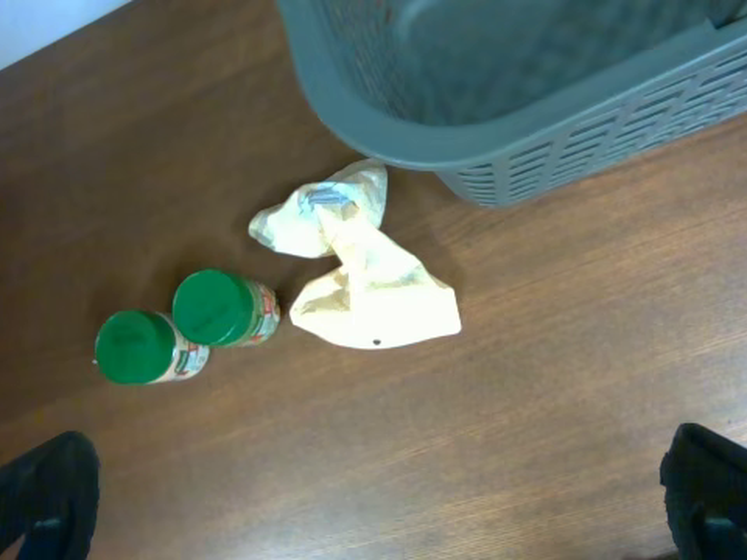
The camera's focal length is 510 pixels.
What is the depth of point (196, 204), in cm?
54.7
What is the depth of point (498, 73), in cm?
46.8
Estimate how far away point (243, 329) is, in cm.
43.8
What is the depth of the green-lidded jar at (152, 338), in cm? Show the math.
Physical size ≈ 6.1 cm
Edges: (152, 313), (152, 381)
Size in the image = 381 − 313 = 68 px
Distance = focal length × physical size ÷ size in the image = 510 × 6.1 ÷ 68 = 45.8 cm
